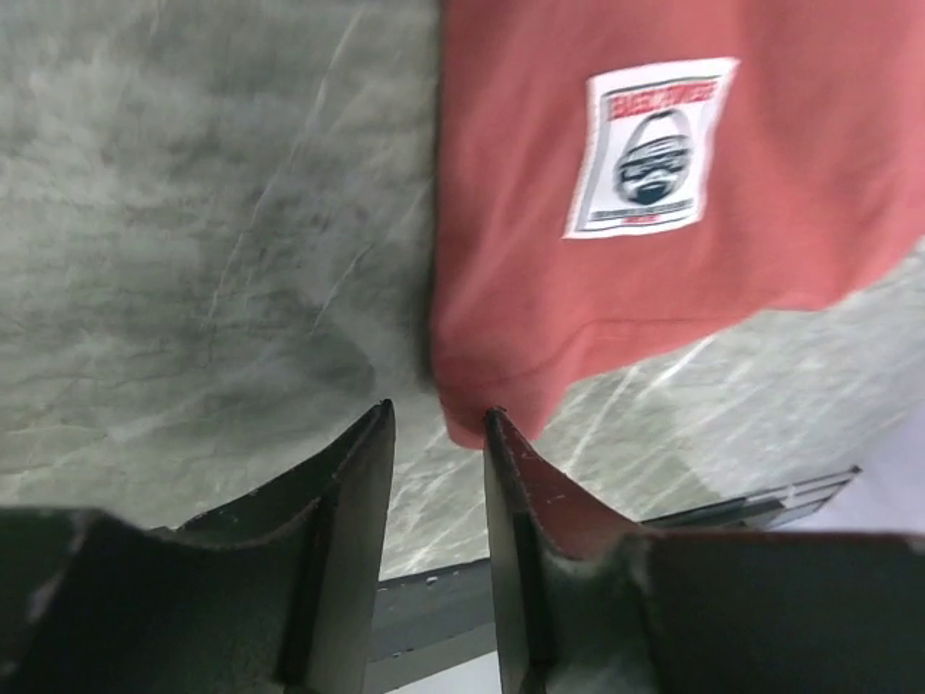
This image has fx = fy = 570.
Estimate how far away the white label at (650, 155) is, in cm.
13.8
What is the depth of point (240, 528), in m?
0.069
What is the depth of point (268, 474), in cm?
15.5
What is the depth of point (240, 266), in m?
0.110
